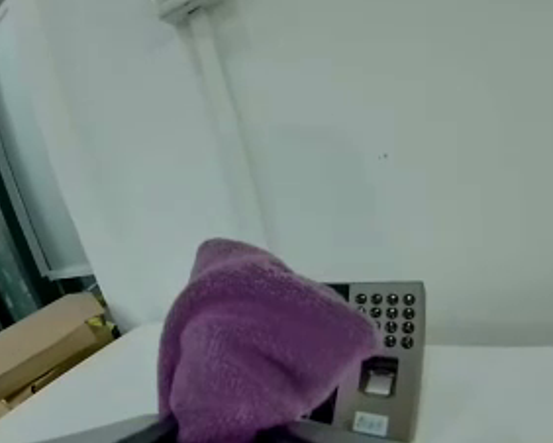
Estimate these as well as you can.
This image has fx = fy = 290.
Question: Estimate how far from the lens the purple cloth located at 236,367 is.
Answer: approximately 8 cm

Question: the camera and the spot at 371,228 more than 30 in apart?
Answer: no

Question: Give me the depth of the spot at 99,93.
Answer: approximately 43 cm

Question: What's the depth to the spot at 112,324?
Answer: approximately 52 cm

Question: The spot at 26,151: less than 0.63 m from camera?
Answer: no

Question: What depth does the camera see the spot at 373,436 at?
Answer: approximately 19 cm

